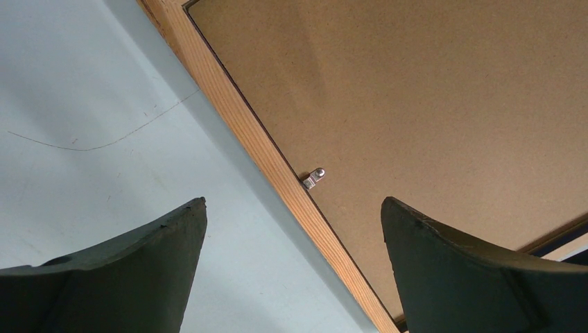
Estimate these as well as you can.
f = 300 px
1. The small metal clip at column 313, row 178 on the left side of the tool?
No.
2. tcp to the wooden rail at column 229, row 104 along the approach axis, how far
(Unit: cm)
5.3 cm.
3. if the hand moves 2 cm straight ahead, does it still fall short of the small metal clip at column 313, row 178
Yes.
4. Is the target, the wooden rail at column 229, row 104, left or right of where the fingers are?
Left.
